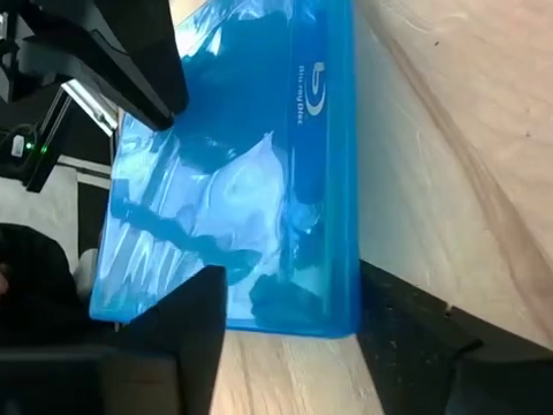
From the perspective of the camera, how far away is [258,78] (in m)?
0.160

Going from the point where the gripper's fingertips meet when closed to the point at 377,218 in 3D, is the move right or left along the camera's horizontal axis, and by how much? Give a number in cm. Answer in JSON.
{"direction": "right", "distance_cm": 3.1}

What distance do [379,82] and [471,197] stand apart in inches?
2.22

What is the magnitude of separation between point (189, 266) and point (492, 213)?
0.107 m

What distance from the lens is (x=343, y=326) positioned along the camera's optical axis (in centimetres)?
10.0

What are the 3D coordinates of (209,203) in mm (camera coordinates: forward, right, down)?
(156, -29, -2)

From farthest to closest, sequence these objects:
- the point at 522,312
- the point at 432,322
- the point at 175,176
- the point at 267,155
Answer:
1. the point at 175,176
2. the point at 267,155
3. the point at 522,312
4. the point at 432,322

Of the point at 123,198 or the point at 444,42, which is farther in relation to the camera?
the point at 123,198

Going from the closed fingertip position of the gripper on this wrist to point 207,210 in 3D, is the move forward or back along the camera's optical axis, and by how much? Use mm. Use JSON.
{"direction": "forward", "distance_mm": 45}

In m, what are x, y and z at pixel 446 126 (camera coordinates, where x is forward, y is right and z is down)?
(0.121, 0.053, -0.025)

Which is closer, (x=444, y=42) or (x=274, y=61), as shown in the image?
(x=444, y=42)

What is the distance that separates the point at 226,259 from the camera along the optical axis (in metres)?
0.136

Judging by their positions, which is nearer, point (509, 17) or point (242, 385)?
point (509, 17)

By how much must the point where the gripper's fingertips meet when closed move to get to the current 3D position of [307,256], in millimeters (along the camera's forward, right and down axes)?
(2, 6, -5)

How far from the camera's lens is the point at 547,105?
103 mm

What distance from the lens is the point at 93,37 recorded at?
0.566 feet

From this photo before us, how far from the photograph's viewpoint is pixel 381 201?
0.131m

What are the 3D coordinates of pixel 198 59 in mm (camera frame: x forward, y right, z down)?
(194, -41, -78)

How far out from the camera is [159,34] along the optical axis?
168mm

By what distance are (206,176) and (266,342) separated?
2.95 inches

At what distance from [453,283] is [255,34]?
5.22 inches

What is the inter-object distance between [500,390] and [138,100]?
0.187m

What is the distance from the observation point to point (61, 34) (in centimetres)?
17.2

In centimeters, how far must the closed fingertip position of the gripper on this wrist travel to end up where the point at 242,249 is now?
2.8

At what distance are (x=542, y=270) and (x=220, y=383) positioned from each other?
0.440ft

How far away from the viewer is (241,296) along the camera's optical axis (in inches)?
4.91

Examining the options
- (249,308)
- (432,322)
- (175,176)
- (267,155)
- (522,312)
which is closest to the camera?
(432,322)
